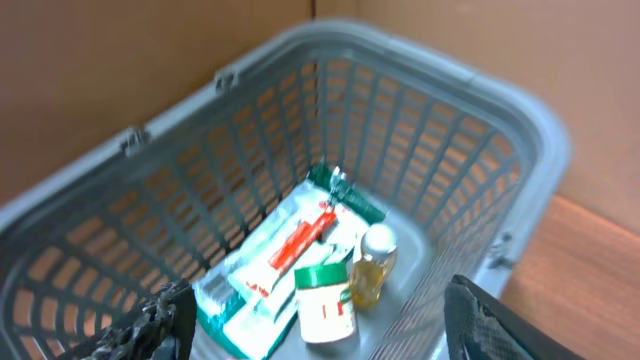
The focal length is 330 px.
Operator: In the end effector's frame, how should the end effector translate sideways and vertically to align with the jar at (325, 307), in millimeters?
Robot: 5 millimeters right, 200 millimeters down.
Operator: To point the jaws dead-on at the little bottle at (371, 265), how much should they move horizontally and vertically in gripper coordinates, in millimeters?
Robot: 54 millimeters right, 162 millimeters down.
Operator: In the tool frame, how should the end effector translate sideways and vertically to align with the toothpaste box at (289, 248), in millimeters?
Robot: 42 millimeters left, 197 millimeters down.
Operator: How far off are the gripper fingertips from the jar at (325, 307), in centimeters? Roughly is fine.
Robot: Approximately 27 centimeters.
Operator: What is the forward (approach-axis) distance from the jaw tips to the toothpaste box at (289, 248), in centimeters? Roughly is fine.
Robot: Approximately 27 centimeters.
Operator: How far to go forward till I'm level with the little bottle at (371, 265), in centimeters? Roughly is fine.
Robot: Approximately 20 centimeters.
